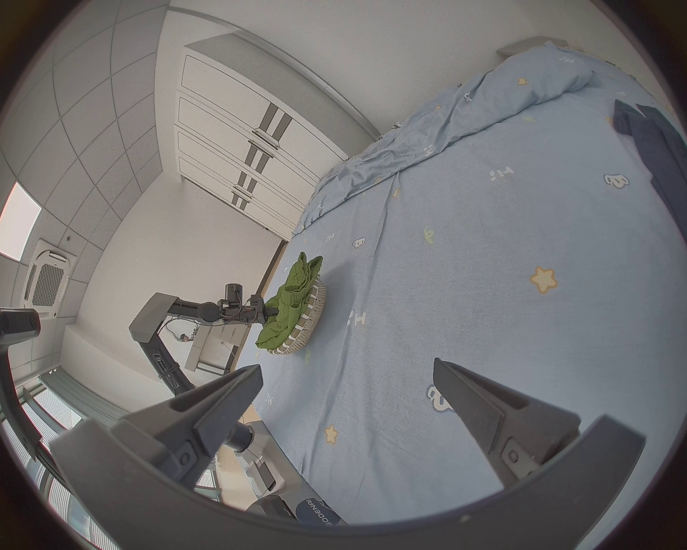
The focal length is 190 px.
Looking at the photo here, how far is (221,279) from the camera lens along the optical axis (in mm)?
2832

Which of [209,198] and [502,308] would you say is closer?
[502,308]

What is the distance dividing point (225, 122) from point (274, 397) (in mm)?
1797

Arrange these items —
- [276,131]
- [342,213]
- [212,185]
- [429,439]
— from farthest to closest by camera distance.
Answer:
[212,185] > [276,131] > [342,213] > [429,439]

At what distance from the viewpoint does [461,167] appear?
1.190 feet

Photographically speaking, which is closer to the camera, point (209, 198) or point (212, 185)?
point (212, 185)

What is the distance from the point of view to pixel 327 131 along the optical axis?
1060mm

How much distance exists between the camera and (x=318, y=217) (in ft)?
3.32

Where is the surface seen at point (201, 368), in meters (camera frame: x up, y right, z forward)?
(-1.518, -2.318, 2.394)

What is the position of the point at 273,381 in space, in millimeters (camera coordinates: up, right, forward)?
(-344, -225, 536)

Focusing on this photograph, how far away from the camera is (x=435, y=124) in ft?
1.47

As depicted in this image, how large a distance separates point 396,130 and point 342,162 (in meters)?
0.53

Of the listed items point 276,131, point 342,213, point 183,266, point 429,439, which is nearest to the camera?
point 429,439

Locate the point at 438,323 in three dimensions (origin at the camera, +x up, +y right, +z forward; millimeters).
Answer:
(-72, 145, 261)

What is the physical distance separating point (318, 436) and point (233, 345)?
3222 millimetres

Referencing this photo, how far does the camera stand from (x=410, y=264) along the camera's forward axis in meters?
0.36

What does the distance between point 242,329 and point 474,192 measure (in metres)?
3.34

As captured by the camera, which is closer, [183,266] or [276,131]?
[276,131]

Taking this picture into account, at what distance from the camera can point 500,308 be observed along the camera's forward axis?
0.651ft

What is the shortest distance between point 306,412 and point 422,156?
0.77 m

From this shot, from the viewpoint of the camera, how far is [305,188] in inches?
60.67

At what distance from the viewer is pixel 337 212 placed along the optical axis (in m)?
0.83

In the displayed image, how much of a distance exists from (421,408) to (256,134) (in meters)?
1.70
